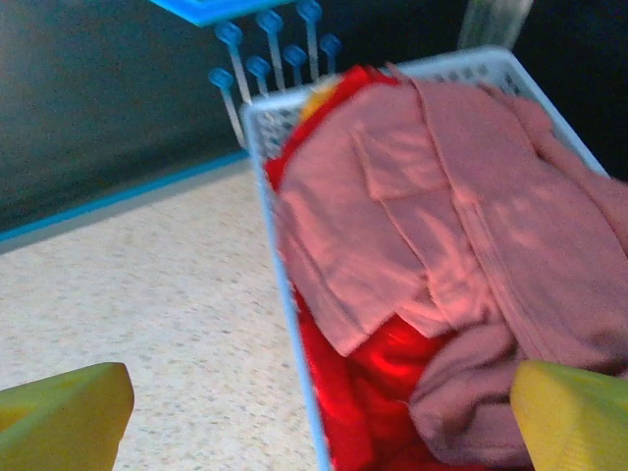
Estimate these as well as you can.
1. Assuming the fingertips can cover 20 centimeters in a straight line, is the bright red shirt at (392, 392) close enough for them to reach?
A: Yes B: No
A
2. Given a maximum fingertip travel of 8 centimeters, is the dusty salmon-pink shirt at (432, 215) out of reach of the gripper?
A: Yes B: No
A
